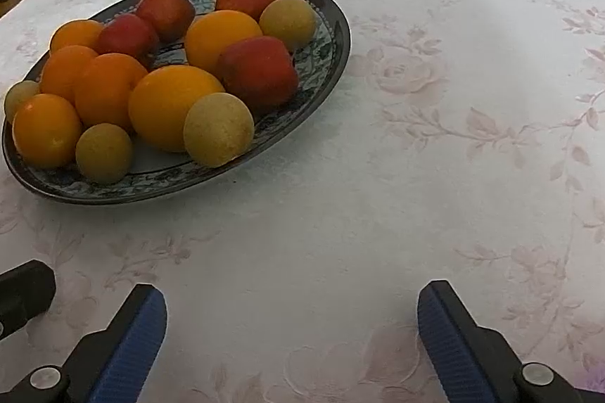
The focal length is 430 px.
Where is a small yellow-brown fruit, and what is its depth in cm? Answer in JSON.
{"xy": [220, 124], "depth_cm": 13.6}
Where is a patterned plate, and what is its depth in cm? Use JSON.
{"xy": [157, 171], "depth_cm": 16.4}
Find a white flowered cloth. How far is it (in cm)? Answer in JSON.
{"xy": [532, 131], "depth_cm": 16.0}
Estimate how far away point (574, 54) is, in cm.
18.5
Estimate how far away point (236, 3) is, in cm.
19.7
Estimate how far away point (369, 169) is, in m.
0.160
